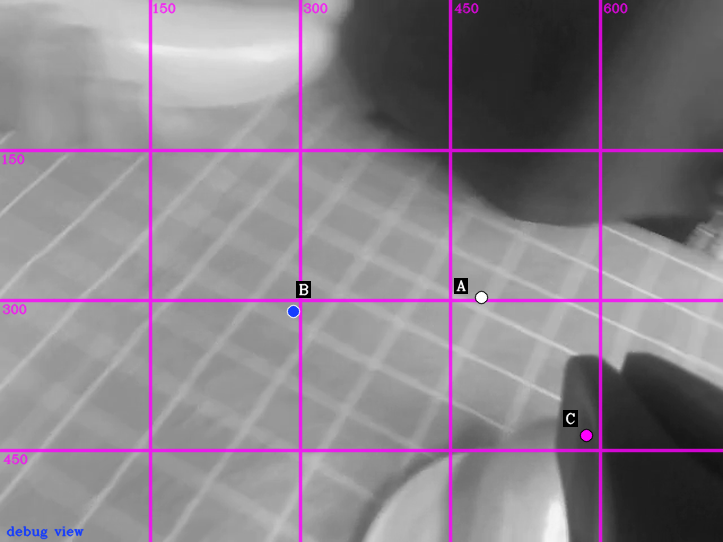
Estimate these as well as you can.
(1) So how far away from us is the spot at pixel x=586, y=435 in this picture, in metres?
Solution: I'd estimate 0.102 m.
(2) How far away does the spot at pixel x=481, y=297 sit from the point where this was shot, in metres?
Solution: Depth: 0.555 m.
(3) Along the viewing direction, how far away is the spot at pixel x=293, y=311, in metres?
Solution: The depth is 0.532 m.
